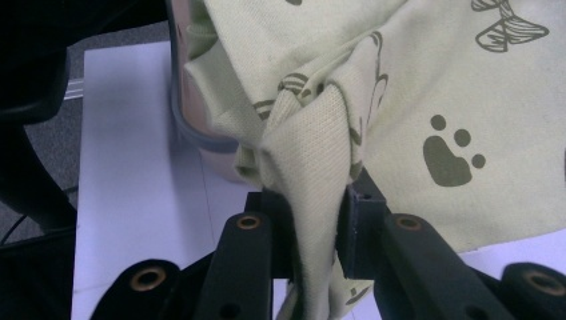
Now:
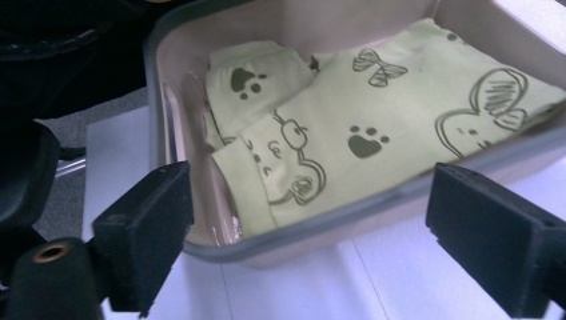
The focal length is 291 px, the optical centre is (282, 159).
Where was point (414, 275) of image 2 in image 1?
hidden
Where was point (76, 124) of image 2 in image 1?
hidden
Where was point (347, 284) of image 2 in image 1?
hidden
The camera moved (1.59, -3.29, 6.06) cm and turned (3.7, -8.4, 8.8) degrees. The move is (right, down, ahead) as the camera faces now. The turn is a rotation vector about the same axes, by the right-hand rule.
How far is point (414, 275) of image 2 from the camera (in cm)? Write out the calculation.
In image 1: hidden, so can't triangulate
Depth ≈ 18.2 cm
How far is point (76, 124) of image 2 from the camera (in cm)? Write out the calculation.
In image 1: hidden, so can't triangulate
Depth ≈ 125.9 cm
